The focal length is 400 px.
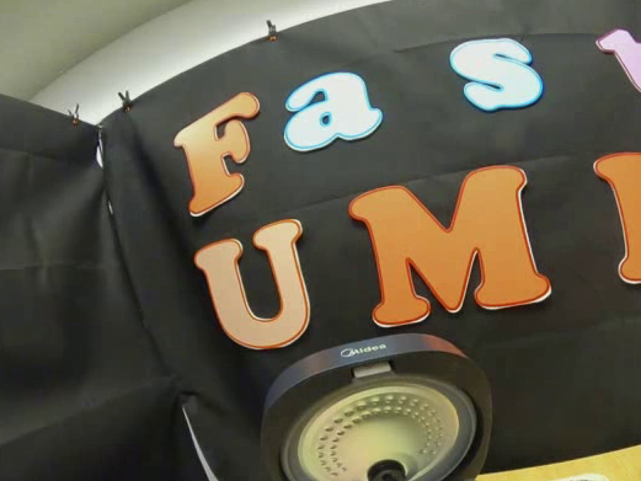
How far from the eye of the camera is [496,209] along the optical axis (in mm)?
713

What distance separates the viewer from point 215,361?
102.4cm

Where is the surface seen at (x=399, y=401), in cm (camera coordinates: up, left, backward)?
(-16.6, -7.2, -32.7)

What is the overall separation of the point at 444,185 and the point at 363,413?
0.58 metres

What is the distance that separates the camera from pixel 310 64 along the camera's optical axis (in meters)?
0.96

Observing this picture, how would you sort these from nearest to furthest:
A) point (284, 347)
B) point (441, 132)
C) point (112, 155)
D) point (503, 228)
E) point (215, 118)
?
point (503, 228) < point (441, 132) < point (284, 347) < point (215, 118) < point (112, 155)

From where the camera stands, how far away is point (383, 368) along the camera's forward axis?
304 millimetres

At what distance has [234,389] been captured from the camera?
1.01m

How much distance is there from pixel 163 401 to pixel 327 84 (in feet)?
3.46

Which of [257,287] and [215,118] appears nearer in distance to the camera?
[257,287]

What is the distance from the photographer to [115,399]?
2.720 ft

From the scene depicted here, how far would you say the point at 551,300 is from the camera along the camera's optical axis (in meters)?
0.65

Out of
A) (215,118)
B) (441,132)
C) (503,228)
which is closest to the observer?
(503,228)

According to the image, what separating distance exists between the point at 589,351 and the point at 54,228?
1.33 metres

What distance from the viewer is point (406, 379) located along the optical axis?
31.0 centimetres

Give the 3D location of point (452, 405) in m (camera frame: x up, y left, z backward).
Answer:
(-0.176, -0.127, -0.330)

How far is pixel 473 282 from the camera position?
2.365ft

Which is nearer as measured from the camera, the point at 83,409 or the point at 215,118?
the point at 83,409

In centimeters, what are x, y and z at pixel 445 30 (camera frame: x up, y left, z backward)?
(62.0, -28.2, -82.2)

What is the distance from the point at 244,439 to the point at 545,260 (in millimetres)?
964

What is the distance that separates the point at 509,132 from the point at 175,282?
0.95m

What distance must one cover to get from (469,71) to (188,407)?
4.129 feet

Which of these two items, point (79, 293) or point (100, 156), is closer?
point (79, 293)
